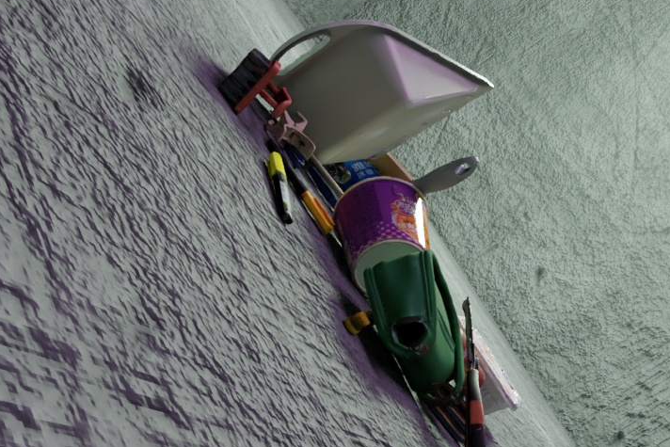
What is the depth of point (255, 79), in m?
0.914
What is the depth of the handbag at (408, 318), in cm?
80.6
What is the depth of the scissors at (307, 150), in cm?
108.2
